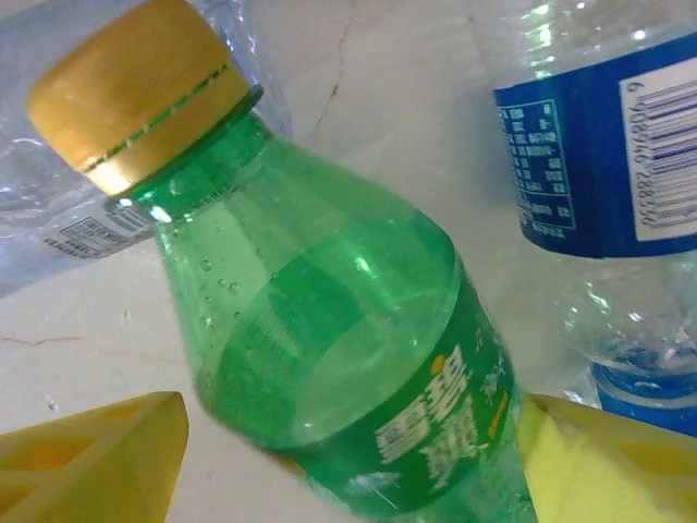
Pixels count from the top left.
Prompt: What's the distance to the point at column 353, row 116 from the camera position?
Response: 0.129 meters

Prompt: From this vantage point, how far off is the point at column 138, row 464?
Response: 0.075 meters

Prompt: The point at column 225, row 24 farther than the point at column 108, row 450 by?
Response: 0.054 meters

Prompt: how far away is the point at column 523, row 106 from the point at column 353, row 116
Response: 0.051 meters

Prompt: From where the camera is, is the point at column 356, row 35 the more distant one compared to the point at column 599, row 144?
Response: yes

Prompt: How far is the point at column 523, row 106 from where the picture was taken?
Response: 0.096 meters

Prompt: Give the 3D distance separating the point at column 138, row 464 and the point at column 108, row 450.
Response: 0.011 meters

